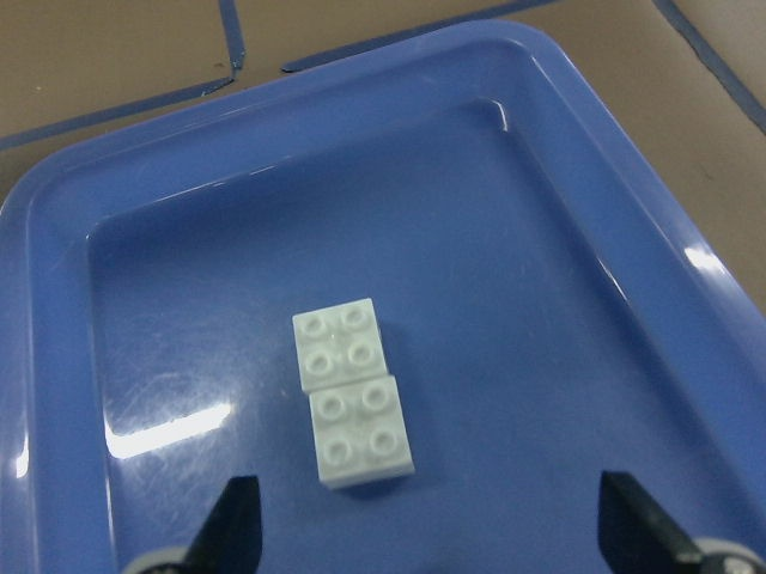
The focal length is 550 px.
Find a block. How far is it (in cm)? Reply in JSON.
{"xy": [360, 433], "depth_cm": 19.2}
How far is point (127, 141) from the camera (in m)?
0.256
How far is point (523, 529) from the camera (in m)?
0.189
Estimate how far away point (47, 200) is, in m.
0.252
